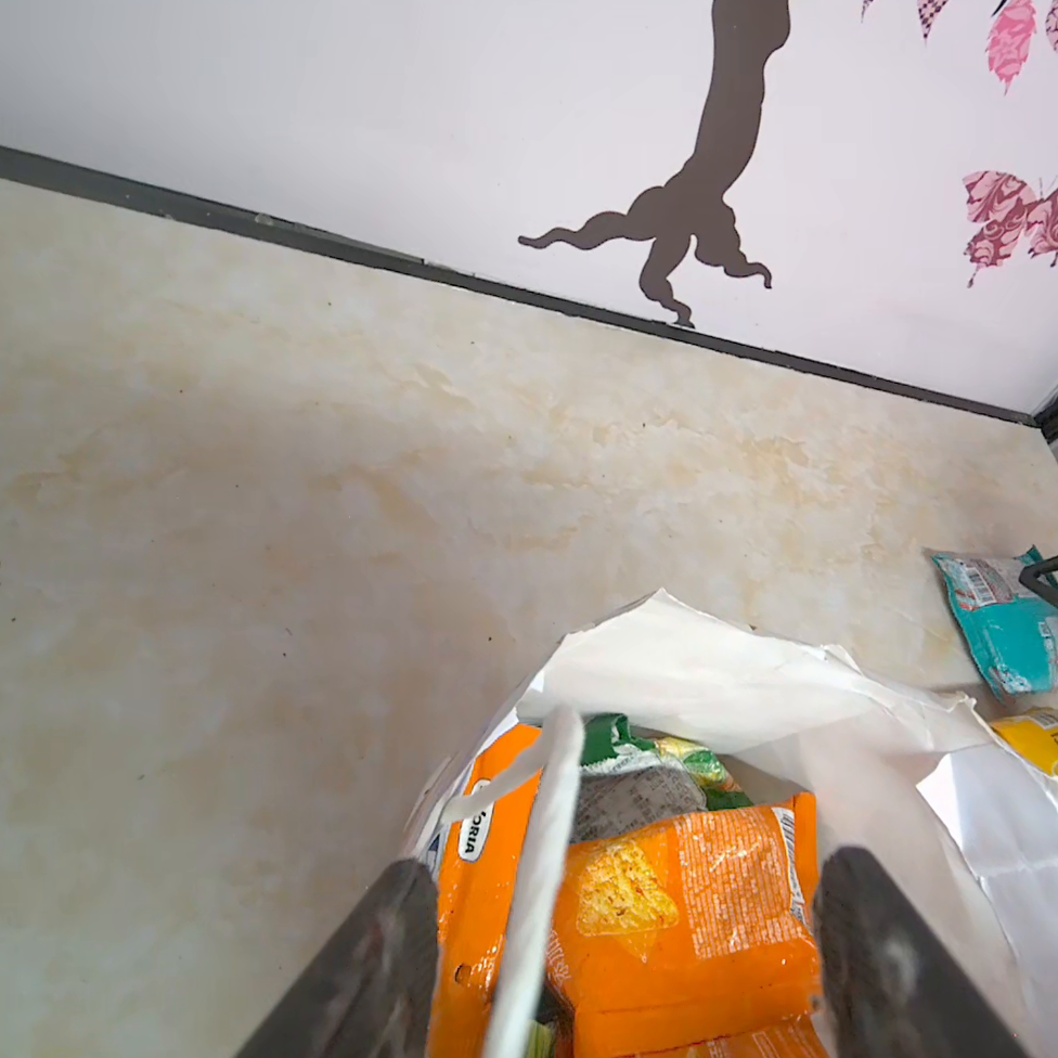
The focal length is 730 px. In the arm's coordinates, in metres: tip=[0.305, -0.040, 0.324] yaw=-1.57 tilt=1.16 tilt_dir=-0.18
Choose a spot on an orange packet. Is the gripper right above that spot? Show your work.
Orange packet: at (681, 957)
Where the gripper would land: (337, 1039)
Offset right in the picture ≈ 0.091 m
Offset up in the picture ≈ 0.015 m
Picture right, in the arm's axes = (cos(yaw), sin(yaw)) = (cos(-1.57), sin(-1.57)) = (0.001, -1.000)
Picture up, in the arm's axes = (-sin(yaw), cos(yaw)) = (1.000, 0.001)
Move = offset right × picture right + offset up × picture up = 0.091 × (0.001, -1.000) + 0.015 × (1.000, 0.001) = (0.015, -0.091) m
New position = tip + move = (0.305, -0.040) + (0.015, -0.091) = (0.320, -0.131) m
Distance to move = √(0.015² + (-0.091)²) = 0.092 m
Lined up (within 0.02 m)? 0.092 ≥ 0.02, so no
